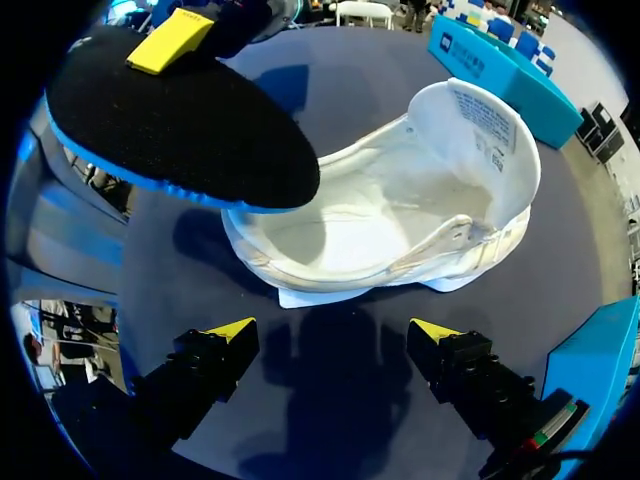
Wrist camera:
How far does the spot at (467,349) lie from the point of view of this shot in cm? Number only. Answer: 6.5
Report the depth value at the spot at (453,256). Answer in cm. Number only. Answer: 11.6
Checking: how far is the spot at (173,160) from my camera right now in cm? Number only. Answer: 4.2
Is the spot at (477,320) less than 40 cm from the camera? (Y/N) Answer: Y
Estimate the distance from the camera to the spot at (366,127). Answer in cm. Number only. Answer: 24.8
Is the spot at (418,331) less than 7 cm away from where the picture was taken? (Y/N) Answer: N
